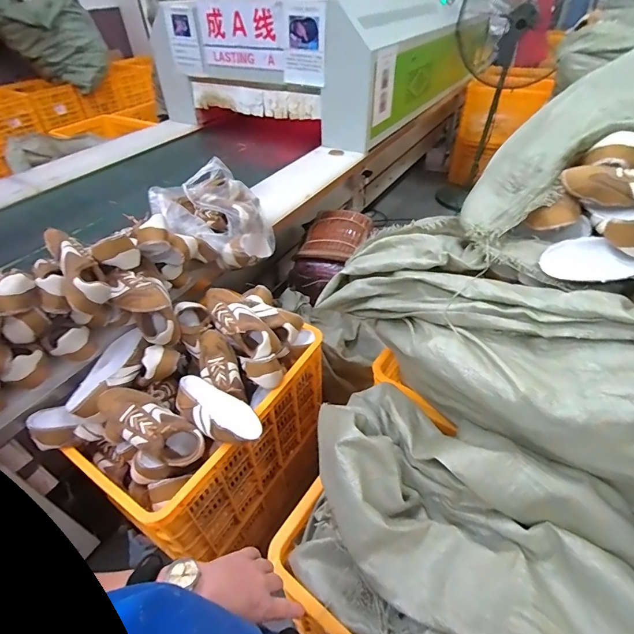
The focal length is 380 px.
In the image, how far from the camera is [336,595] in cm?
56.2

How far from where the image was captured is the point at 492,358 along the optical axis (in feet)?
1.84

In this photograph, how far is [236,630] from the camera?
28.8cm

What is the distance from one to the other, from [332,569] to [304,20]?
1.89 metres

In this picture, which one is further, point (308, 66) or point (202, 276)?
point (308, 66)

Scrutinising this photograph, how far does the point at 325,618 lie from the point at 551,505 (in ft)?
1.18

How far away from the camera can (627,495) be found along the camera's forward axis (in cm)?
53.3

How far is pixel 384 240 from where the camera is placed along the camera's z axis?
2.660 ft

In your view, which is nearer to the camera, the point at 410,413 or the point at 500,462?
the point at 500,462

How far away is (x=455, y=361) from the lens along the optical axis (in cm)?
57.9

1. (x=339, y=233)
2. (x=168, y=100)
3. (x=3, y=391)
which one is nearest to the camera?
(x=3, y=391)

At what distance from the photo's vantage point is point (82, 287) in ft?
2.47

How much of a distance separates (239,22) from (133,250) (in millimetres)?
1483

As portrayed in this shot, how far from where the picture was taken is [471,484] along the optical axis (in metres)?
0.54

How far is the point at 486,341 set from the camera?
2.004 ft

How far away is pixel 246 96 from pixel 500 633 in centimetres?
216.4

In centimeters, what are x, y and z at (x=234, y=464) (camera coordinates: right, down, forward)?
(-19.6, 35.1, 89.8)

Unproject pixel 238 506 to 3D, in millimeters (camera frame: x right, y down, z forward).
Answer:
(-207, 497, 990)

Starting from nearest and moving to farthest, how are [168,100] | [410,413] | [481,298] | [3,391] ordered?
[481,298] → [410,413] → [3,391] → [168,100]

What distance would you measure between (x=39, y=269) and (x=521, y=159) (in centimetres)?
102.4

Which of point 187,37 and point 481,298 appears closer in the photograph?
point 481,298

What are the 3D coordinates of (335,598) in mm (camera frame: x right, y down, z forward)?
(27, 417, 560)

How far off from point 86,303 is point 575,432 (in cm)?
87.9
